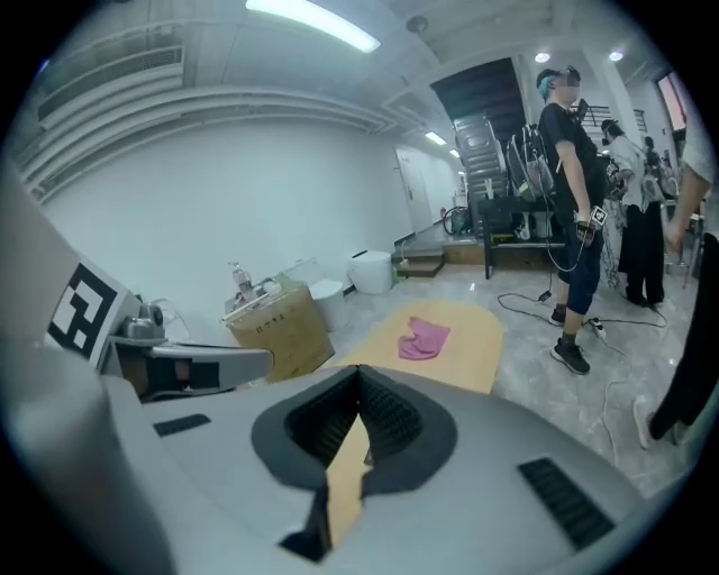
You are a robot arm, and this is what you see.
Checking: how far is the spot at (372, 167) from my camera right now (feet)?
roughly 8 ft
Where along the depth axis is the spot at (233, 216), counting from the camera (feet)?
roughly 4 ft
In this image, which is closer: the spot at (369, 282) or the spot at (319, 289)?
the spot at (319, 289)
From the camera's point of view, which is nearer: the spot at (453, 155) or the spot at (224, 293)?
the spot at (224, 293)
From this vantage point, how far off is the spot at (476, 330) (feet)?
roughly 2 ft
